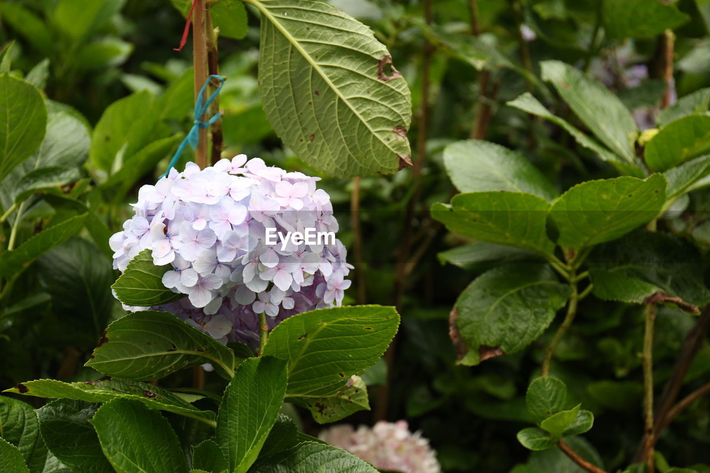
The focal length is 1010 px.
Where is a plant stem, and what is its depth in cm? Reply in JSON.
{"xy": [215, 103], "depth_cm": 73.5}
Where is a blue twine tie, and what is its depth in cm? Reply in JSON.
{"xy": [198, 121], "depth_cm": 72.2}
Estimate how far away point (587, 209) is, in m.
0.737
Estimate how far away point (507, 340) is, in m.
0.777
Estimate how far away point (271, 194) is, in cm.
64.1
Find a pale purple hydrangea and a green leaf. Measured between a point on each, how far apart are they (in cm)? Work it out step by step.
Pale purple hydrangea: at (237, 244), depth ≈ 61.7 cm
Green leaf: at (113, 393), depth ≈ 58.6 cm
Difference in the image plane ≈ 11.0 cm
Depth difference = 61.7 − 58.6 = 3.1 cm
Straight-line distance = √(difference in the image plane² + depth difference²) = √(11.0² + 3.1²) = 11.4 cm
